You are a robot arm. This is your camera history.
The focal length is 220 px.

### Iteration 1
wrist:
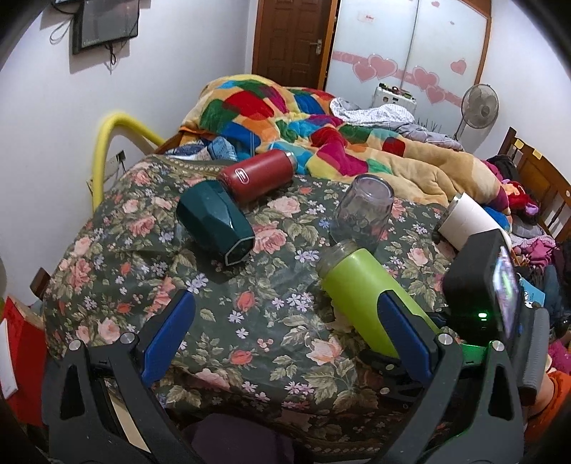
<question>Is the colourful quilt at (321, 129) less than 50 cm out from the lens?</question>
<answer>no</answer>
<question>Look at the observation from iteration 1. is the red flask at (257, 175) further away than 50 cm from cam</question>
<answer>no</answer>

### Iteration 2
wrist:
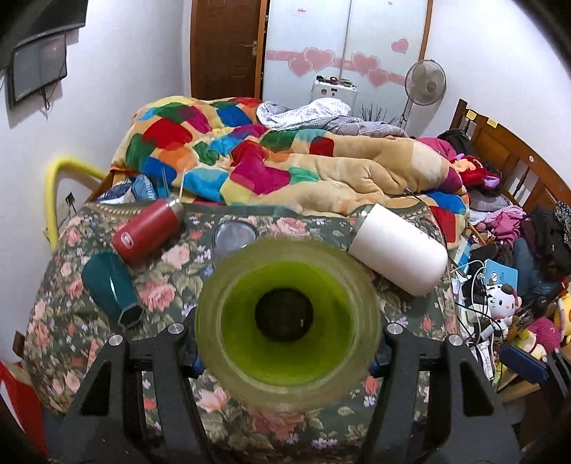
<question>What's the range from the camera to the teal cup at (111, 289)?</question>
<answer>Close to 18.9 cm.</answer>
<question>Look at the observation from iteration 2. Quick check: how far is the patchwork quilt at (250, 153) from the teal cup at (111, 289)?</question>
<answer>Around 50.3 cm.</answer>
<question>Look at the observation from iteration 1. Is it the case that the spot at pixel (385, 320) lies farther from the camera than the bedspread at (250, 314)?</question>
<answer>no</answer>
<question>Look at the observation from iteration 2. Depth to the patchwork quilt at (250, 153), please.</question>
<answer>I'd estimate 59.1 cm.</answer>
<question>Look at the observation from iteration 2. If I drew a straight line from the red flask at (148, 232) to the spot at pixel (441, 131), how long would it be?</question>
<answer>200.5 cm or so.</answer>
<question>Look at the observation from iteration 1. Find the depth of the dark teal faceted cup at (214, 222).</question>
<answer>21.5 cm, roughly.</answer>
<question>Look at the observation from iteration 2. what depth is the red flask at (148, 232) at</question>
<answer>About 26.8 cm from the camera.</answer>
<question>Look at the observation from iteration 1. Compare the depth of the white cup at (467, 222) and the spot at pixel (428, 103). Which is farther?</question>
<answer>Probably the spot at pixel (428, 103).</answer>
